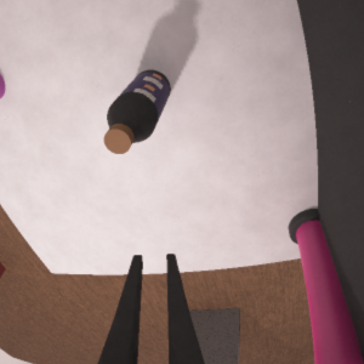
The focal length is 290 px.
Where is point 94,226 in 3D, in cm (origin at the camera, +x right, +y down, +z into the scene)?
(-20.0, 10.4, 64.5)

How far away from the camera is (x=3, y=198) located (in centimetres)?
64.1

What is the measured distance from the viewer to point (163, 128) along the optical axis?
1.568 ft

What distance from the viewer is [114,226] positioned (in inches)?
24.98

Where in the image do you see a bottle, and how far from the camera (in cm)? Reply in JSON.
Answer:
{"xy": [136, 110], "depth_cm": 31.4}

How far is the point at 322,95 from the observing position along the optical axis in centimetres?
36.0

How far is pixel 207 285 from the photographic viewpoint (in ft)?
5.918

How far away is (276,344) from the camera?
7.532 ft

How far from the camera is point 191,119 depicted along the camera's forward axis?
0.463 meters

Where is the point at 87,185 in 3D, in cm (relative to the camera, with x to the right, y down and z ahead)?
(-19.0, 0.8, 57.3)

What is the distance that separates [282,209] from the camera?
55.1 cm
